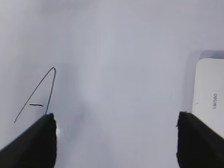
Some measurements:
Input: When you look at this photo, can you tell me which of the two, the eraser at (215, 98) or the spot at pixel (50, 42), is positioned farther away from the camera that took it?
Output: Looks like the spot at pixel (50, 42).
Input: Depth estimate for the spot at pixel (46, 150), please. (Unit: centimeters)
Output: It's roughly 10.8 centimeters from the lens.
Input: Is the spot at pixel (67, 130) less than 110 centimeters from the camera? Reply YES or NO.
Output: YES
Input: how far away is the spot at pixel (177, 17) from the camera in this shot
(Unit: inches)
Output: Somewhere near 16.9 inches.
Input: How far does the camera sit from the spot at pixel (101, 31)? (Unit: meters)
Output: Close to 0.473 meters.
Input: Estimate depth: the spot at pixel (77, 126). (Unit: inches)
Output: 18.0 inches or so.
